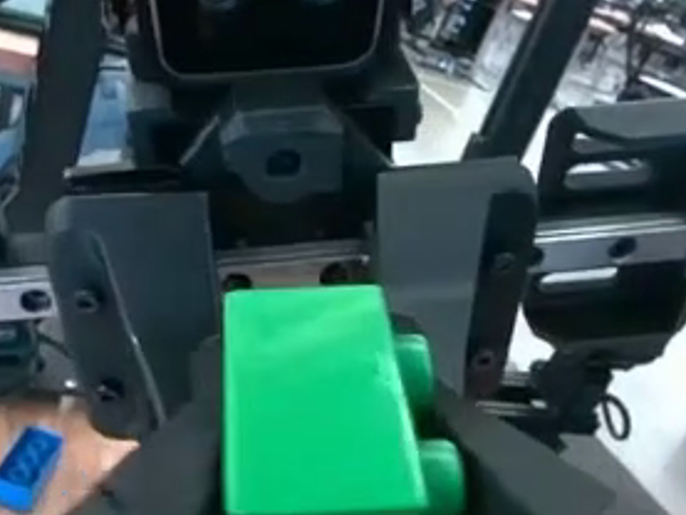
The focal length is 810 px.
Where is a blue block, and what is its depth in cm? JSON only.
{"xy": [21, 479], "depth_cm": 56.7}
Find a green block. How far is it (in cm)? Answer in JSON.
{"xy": [323, 484], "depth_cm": 8.2}
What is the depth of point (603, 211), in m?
0.189
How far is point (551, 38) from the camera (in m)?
0.620
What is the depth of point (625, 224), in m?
0.183
